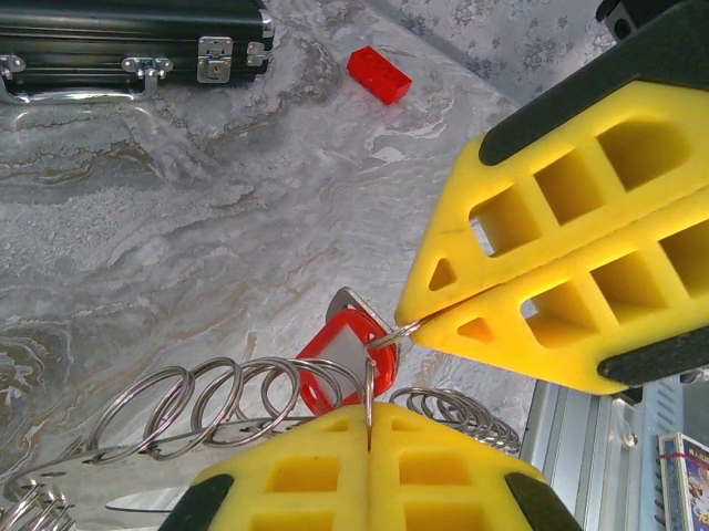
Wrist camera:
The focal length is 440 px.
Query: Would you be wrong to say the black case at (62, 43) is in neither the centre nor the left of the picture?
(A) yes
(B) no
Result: A
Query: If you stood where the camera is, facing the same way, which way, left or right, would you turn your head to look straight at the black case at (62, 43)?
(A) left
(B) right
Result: A
